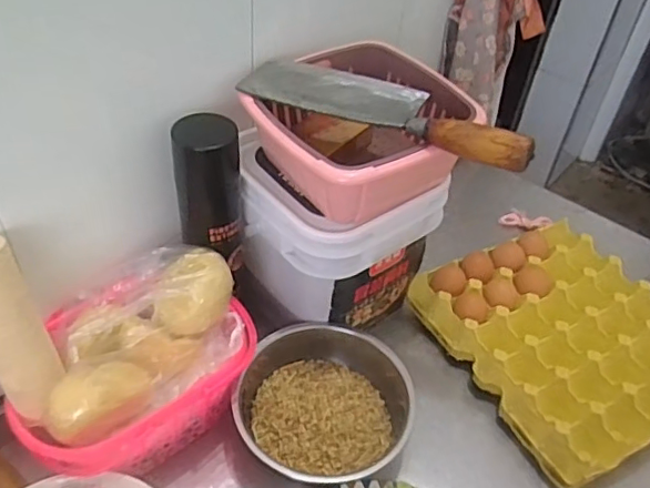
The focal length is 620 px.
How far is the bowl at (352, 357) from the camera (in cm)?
66.3
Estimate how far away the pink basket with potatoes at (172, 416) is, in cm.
59.9
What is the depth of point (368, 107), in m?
0.586
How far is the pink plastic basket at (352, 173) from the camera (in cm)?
64.3
